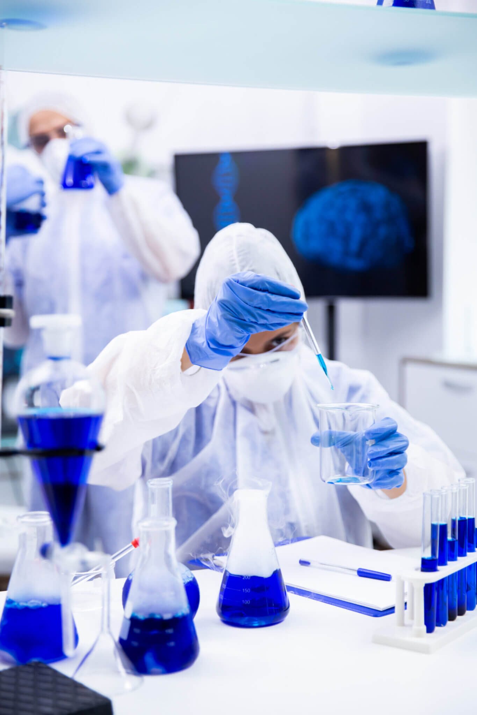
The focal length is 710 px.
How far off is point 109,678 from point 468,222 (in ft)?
9.14

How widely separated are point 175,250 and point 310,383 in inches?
40.3

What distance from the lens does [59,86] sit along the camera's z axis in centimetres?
338

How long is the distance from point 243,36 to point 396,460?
669 mm

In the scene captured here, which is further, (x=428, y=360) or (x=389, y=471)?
(x=428, y=360)

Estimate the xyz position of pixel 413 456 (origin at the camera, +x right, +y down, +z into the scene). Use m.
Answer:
(0.33, 0.19, 1.33)

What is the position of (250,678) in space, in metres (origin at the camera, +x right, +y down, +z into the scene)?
(0.01, 0.34, 0.75)

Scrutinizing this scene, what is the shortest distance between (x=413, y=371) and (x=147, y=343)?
2077 millimetres

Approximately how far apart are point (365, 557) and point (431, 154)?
2611 mm

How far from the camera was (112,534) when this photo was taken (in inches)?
85.9

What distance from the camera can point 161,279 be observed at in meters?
2.47

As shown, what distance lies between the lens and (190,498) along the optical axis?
1.43m

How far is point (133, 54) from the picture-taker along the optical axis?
1021 mm

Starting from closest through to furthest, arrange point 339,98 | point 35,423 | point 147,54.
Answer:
1. point 35,423
2. point 147,54
3. point 339,98

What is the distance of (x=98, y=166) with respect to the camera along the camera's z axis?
2111 mm

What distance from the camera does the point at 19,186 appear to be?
2.26m

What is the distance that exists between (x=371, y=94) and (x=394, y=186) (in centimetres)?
198

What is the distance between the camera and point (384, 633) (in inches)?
33.1

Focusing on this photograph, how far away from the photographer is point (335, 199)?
3.21 m

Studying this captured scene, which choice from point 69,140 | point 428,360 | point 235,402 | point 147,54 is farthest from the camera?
point 428,360

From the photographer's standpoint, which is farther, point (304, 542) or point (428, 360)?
point (428, 360)

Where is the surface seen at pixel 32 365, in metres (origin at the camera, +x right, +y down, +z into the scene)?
(-0.70, 0.03, 2.40)
